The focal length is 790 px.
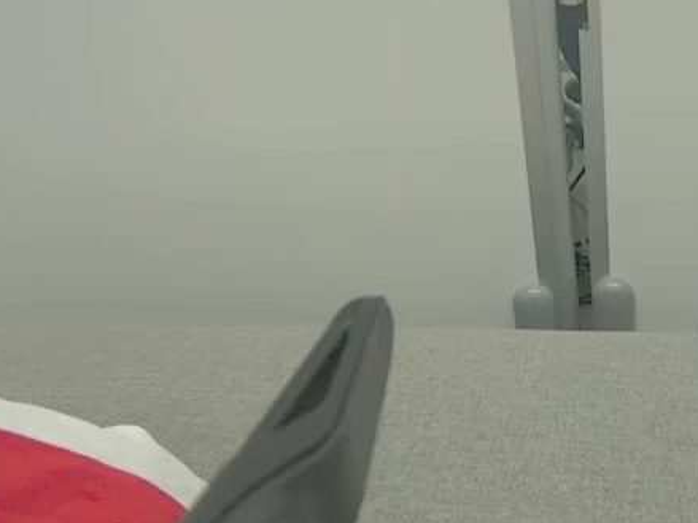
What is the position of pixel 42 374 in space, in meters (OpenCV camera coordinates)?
(-0.162, 0.061, 0.474)

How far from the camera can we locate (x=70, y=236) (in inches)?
33.73

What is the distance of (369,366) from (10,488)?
0.223 meters

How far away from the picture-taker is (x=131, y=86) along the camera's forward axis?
0.759 metres

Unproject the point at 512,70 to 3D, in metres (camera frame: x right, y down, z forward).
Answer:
(0.133, -0.159, 0.631)

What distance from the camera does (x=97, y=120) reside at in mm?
786

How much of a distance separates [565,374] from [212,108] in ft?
1.545

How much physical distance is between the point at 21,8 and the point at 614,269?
57.3 centimetres

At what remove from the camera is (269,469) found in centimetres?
8.3

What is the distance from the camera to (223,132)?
74.8 cm

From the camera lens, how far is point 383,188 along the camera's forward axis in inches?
28.26

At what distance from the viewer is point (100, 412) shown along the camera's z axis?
0.415 metres

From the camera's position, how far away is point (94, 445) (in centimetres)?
30.1

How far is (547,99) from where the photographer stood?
633 mm

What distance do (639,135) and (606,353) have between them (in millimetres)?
303

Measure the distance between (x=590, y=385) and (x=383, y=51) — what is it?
15.40 inches

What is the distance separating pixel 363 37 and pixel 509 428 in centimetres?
42.0

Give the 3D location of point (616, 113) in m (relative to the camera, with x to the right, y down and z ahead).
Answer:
(0.220, -0.125, 0.621)
